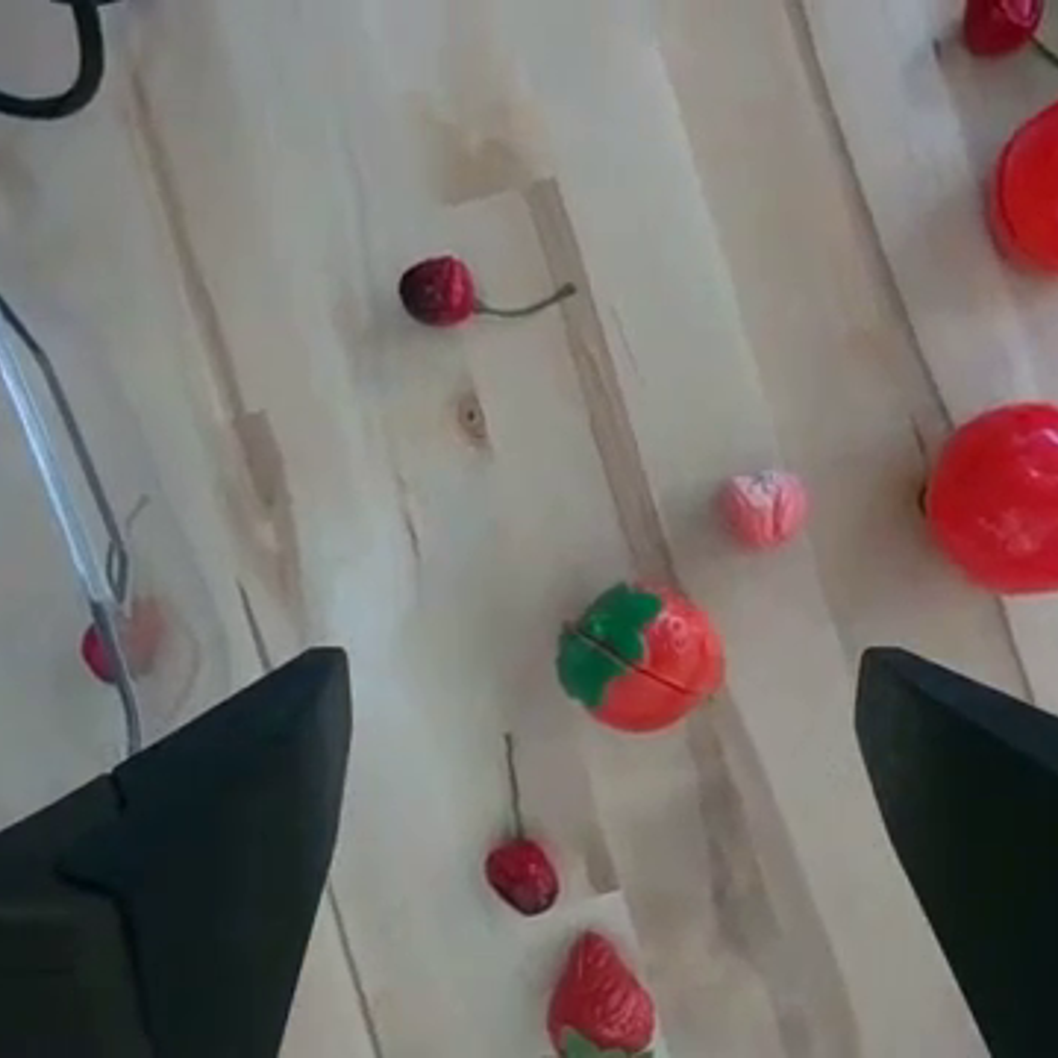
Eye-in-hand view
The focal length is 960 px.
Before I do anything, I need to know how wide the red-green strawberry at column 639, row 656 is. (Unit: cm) I'd say 4.1 cm.
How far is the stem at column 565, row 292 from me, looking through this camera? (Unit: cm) Estimated at 30.7 cm.
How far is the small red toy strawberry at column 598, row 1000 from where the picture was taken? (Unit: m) Roughly 0.275 m from the viewpoint.
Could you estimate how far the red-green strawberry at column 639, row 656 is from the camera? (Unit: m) Somewhere near 0.261 m.
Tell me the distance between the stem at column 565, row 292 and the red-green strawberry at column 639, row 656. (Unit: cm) ~12.1 cm
